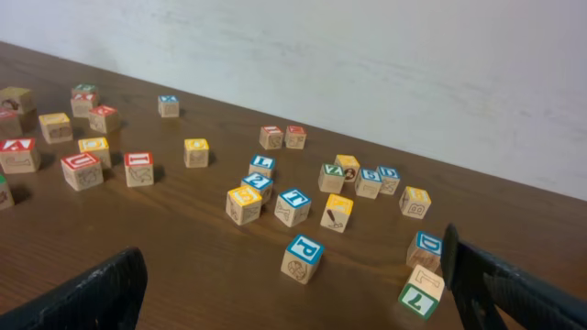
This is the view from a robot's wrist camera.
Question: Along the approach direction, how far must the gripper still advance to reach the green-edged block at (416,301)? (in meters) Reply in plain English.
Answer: The fingertips would draw level with the green-edged block at (416,301) after a forward move of 0.133m.

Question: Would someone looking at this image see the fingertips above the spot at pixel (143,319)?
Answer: Yes.

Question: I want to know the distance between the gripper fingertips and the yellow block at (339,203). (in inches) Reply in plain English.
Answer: The distance separating the yellow block at (339,203) from the fingertips is 10.9in.

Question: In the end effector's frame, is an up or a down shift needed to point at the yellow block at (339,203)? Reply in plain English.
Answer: In the gripper's frame, the vertical direction toward the yellow block at (339,203) is down.

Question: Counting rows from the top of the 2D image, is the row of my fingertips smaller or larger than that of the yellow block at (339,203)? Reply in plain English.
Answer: The row number is larger for the fingertips.

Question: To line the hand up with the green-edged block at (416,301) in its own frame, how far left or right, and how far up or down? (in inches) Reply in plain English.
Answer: To center the green-edged block at (416,301) on the tool axis, the gripper moves 4.7in to the right and 6.6in down.

